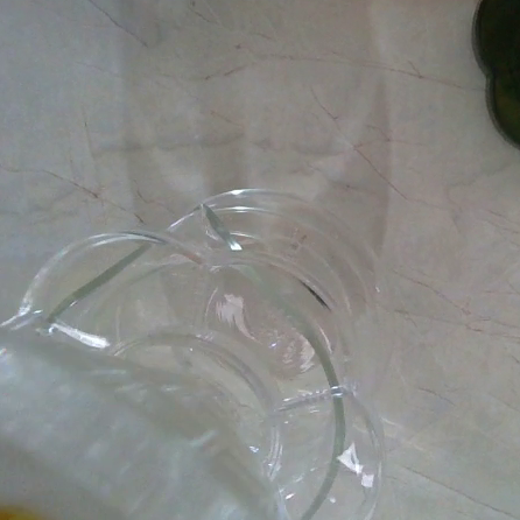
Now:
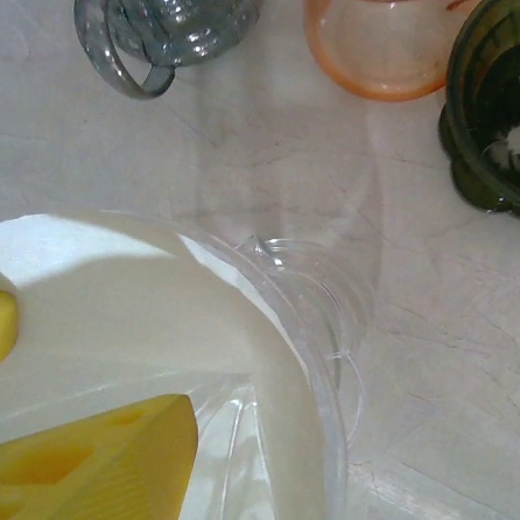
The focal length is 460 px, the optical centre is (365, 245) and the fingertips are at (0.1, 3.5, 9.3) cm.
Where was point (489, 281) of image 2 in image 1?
out of view
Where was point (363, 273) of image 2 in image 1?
[361, 234]
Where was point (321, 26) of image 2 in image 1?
out of view
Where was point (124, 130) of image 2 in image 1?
[5, 17]
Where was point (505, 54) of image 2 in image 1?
out of view
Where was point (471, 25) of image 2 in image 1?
out of view
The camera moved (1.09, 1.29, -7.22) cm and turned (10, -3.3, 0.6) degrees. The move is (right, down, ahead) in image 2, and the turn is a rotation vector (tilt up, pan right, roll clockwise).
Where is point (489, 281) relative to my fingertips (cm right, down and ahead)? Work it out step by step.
Same point in image 1: out of view, so can't triangulate
Estimated depth ≈ 26.3 cm
Right of the camera = (x − centre x) × depth ÷ focal length = (489 − 365) × 26.3 ÷ 460 = 7.1 cm
Down from the camera = (y − centre y) × depth ÷ focal length = (281 − 245) × 26.3 ÷ 460 = 2.1 cm
From the fingertips = (right, down, depth) − fingertips = (7.1, 2.1, 26.3) − (0.1, 3.5, 9.3) = (7.0, -1.4, 17.0) cm
Between the fingers? no
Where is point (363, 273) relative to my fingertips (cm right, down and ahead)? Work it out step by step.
Same point in image 1: (361, 234)
Lens distortion: small
With the camera's turn undone = (361, 234) rotated by (-10, 3.3, -0.6) degrees = (388, 315)
Disparity in y = 315 − 273 = 42 px
Pixels from centre = 315 − 245 = 70 px
Depth = (focal length × move down − pixels from centre × move ahead) ÷ disparity = (460 × 1.29 − 70 × (-7.22)) ÷ 42 = (593.4 − (-505.4)) ÷ 42 = 1098.8 ÷ 42 = 26.2 cm
Right of the camera = (x − centre x) × depth ÷ focal length = (363 − 365) × 26.2 ÷ 460 = -0.1 cm
Down from the camera = (y − centre y) × depth ÷ focal length = (273 − 245) × 26.2 ÷ 460 = 1.6 cm
From the fingertips = (right, down, depth) − fingertips = (-0.1, 1.6, 26.2) − (0.1, 3.5, 9.3) = (-0.2, -1.9, 16.9) cm
Between the fingers? no
